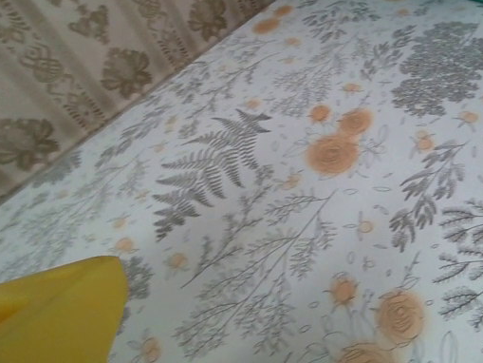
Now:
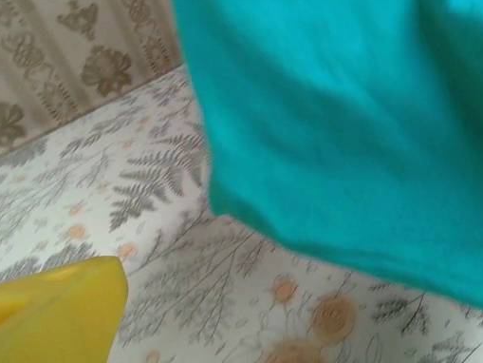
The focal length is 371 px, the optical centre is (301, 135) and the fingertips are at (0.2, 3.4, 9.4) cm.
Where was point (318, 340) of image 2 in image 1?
[387, 342]
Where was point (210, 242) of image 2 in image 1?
[259, 245]
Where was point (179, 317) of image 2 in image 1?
[240, 327]
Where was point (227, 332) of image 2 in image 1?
[291, 339]
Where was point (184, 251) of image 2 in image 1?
[234, 257]
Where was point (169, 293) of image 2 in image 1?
[226, 302]
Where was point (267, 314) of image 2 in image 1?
[329, 317]
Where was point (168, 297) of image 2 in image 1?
[226, 307]
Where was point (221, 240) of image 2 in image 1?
[270, 242]
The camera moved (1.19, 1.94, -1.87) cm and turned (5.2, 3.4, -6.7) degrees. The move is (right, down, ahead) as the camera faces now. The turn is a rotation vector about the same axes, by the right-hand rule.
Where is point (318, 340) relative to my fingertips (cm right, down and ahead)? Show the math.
Match in image 1: (387, 342)
Lens distortion: small
Without the rotation = (387, 342) rotated by (-5.2, -3.4, 6.7) degrees = (341, 394)
Parallax in y = 394 - 340 = 54 px
Pixels from centre = 394 - 135 = 259 px
Depth = (focal length * move down - pixels from centre * move ahead) / parallax = (371 * 1.94 - 259 * (-1.87)) / 54 = (719.74 - (-484.33)) / 54 = 1204.07 / 54 = 22.3 cm
Right of the camera = (x - centre x) * depth / focal length = (318 - 301) * 22.3 / 371 = 1.0 cm
Down from the camera = (y - centre y) * depth / focal length = (340 - 135) * 22.3 / 371 = 12.3 cm
From the fingertips = (right, down, depth) - fingertips = (1.0, 12.3, 22.3) - (0.2, 3.4, 9.4) = (0.8, 8.9, 12.9) cm
Between the fingers? no
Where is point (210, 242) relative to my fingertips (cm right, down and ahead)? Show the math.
Match in image 1: (259, 245)
Lens distortion: small
Without the rotation = (259, 245) rotated by (-5.2, -3.4, 6.7) degrees = (220, 277)
Parallax in y = 277 - 242 = 35 px
Pixels from centre = 277 - 135 = 142 px
Depth = (focal length * move down - pixels from centre * move ahead) / parallax = (371 * 1.94 - 142 * (-1.87)) / 35 = (719.74 - (-265.54)) / 35 = 985.28 / 35 = 28.2 cm
Right of the camera = (x - centre x) * depth / focal length = (210 - 301) * 28.2 / 371 = -6.9 cm
Down from the camera = (y - centre y) * depth / focal length = (242 - 135) * 28.2 / 371 = 8.1 cm
From the fingertips = (right, down, depth) - fingertips = (-6.9, 8.1, 28.2) - (0.2, 3.4, 9.4) = (-7.1, 4.7, 18.8) cm
Between the fingers? no
